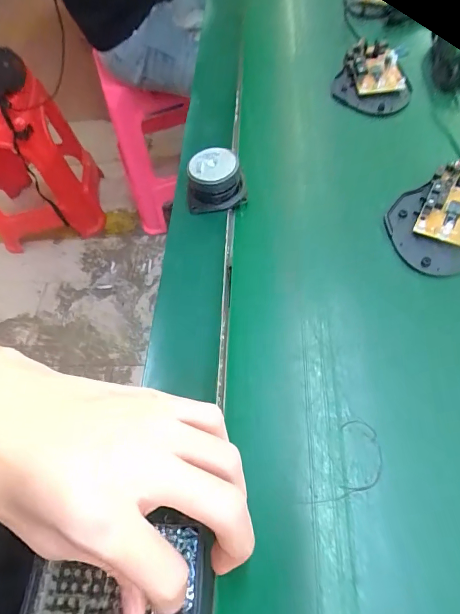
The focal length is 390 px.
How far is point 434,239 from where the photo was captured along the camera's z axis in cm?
28.8

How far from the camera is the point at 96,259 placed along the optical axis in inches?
50.62

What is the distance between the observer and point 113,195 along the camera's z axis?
1.386 m

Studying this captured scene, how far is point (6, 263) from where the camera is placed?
1342mm

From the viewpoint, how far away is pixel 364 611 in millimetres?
188

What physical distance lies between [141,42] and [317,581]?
0.942 meters

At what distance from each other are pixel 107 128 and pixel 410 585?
1696 mm

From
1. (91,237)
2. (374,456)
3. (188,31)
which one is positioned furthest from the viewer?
(91,237)

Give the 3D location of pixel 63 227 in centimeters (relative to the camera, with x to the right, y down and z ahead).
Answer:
(-56.0, -26.6, 130.8)

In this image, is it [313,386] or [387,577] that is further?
[313,386]

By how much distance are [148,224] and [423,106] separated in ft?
3.880

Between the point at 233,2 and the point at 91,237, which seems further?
the point at 91,237

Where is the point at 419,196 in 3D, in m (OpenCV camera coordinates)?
(0.153, -0.089, 0.313)

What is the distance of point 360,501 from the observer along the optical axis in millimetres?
212

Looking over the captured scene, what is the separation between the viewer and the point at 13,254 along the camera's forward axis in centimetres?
133.6

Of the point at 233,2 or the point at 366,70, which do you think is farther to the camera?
the point at 233,2

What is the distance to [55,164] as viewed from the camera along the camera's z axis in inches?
46.82

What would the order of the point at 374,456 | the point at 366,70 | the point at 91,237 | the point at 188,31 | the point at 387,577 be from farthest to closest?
the point at 91,237 → the point at 188,31 → the point at 366,70 → the point at 374,456 → the point at 387,577

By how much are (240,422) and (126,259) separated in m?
1.105

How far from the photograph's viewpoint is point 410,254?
28.7 cm

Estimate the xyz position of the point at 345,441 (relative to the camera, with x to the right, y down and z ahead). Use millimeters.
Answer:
(68, 79, 228)

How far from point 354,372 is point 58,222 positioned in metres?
1.273

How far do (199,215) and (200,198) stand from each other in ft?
0.048
